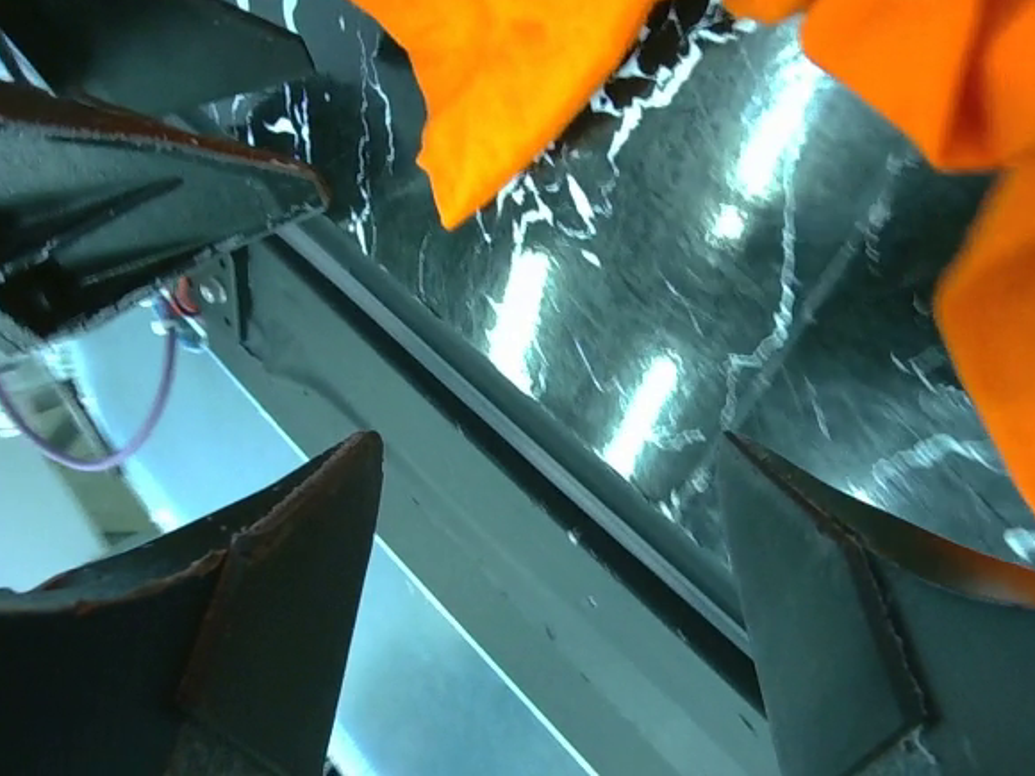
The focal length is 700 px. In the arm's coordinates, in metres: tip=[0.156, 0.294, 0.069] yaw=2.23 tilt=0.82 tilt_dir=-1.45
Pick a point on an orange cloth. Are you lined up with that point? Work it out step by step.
Orange cloth: pixel (973, 27)
Going straight down, the gripper lands at: (697, 351)
Offset right in the picture: about 0.052 m
Offset up in the picture: about 0.081 m
Picture right, in the arm's axes = (cos(yaw), sin(yaw)) = (cos(2.23), sin(2.23)) = (-0.612, 0.790)
Picture up, in the arm's axes = (-sin(yaw), cos(yaw)) = (-0.790, -0.612)
Move = offset right * picture right + offset up * picture up = 0.052 * (-0.612, 0.790) + 0.081 * (-0.790, -0.612) = (-0.096, -0.008) m
New position = tip + move = (0.156, 0.294) + (-0.096, -0.008) = (0.060, 0.286) m
Distance to move = sqrt((-0.096)^2 + (-0.008)^2) = 0.096 m
Lined up (within 0.02 m)? 0.096 >= 0.02, so no
